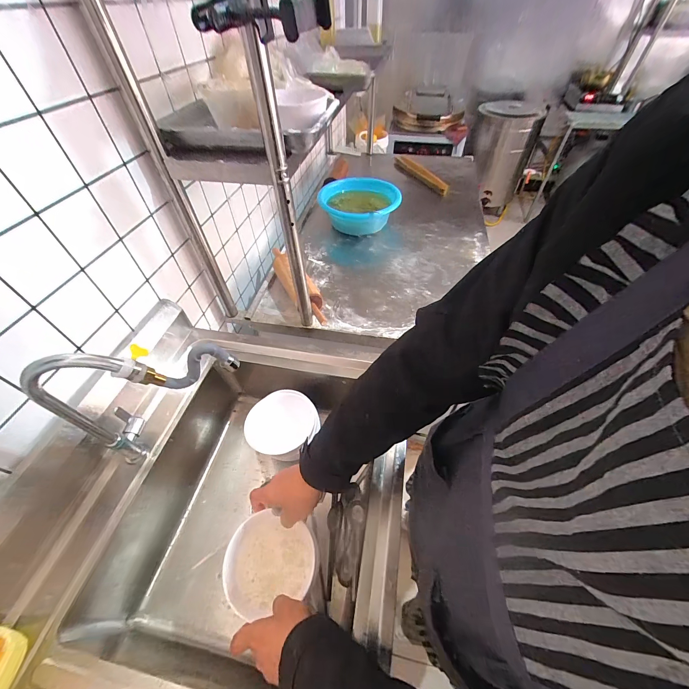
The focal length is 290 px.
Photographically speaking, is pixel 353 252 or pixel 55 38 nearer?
pixel 55 38

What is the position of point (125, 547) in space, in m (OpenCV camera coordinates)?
(-0.400, 0.372, 0.539)

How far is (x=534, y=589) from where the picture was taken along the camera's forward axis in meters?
0.208

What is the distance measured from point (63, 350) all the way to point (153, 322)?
7.07 inches

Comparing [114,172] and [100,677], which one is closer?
[100,677]

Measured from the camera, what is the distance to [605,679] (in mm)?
159

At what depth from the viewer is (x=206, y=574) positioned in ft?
2.007

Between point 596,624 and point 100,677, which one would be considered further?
point 100,677

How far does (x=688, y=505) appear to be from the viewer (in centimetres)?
11.8

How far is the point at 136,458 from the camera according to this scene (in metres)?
0.564

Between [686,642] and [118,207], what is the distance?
2.722 ft

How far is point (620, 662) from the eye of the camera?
0.505 ft

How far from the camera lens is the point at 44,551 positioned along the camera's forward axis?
0.484m

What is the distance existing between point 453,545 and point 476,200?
1.889 metres

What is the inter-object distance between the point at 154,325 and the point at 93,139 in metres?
0.358

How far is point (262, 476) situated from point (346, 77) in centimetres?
136.1

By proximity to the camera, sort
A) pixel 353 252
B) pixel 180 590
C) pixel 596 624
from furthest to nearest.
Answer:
pixel 353 252, pixel 180 590, pixel 596 624

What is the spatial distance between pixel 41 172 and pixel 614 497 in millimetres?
758

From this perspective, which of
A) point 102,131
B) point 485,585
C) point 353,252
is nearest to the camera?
point 485,585

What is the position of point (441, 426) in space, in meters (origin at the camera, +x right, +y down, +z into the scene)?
(0.142, 0.120, 0.433)

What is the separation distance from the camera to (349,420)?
0.392 m

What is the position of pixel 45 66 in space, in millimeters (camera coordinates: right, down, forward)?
(-459, -426, 452)

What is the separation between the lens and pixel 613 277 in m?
0.177
